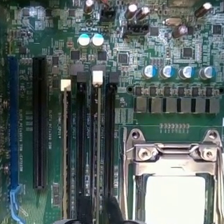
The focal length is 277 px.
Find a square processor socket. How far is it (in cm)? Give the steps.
Location: (176, 191)
Edges: (133, 184), (223, 185)
Apparent span = sqrt((223 - 133)**2 + (185 - 184)**2) = 90 px
Actual span ~ 6.6 cm
Depth = focal length * actual span / apparent span = 277 * 6.6 / 90 = 20.3 cm
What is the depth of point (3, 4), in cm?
16.4
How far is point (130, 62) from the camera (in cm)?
19.3
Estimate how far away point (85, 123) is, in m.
0.192
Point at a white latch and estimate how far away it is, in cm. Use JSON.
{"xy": [98, 77], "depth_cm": 17.5}
